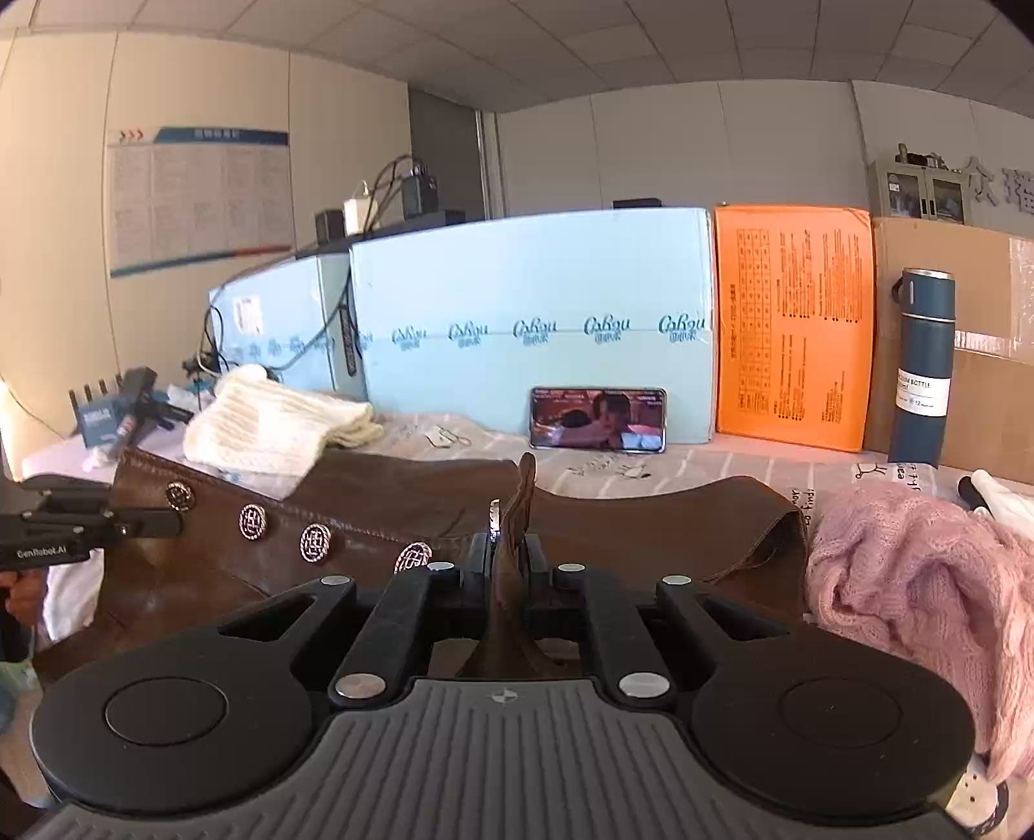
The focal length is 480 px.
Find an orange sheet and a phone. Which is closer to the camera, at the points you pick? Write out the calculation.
Orange sheet: pixel (795, 269), depth ≈ 45.8 cm
Phone: pixel (569, 418), depth ≈ 56.8 cm
Depths: 45.8 < 56.8
Closer: orange sheet
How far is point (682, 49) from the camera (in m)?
2.529
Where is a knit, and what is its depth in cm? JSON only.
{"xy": [260, 424], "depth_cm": 59.4}
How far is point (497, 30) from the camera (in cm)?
235.5
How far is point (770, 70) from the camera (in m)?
2.587
